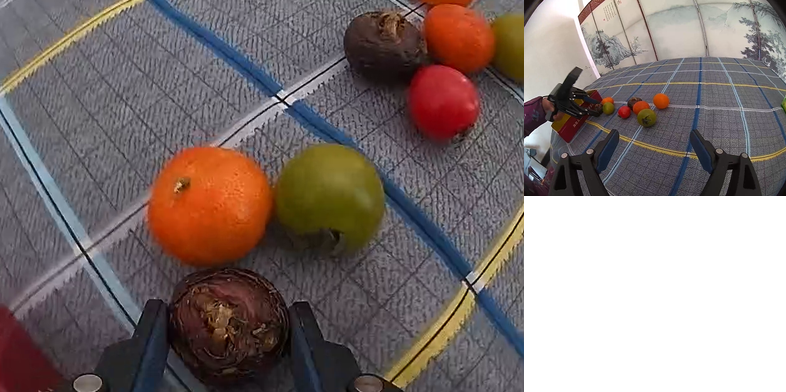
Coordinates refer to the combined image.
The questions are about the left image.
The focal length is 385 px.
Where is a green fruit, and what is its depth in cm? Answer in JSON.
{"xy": [328, 197], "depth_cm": 11.0}
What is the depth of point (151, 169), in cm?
15.2
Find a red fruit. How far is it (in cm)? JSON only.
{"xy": [441, 101], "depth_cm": 12.5}
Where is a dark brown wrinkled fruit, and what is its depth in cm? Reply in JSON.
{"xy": [228, 336], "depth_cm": 10.3}
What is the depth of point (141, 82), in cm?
16.9
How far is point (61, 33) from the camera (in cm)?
19.2
